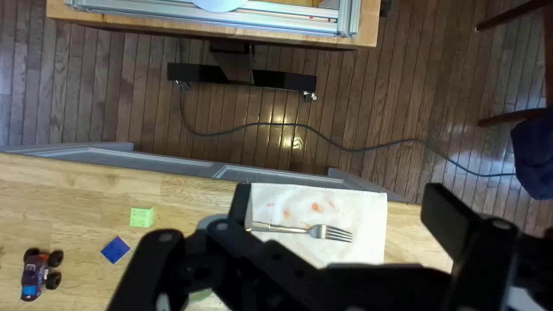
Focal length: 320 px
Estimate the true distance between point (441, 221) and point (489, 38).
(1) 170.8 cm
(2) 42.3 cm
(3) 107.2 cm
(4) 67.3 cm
1
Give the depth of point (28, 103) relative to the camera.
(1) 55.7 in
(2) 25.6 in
1
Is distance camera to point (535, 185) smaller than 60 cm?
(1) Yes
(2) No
2
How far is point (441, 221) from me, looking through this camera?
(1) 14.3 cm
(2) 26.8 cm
1
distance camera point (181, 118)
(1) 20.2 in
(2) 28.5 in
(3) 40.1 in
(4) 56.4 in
4
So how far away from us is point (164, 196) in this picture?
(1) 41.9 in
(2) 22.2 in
2
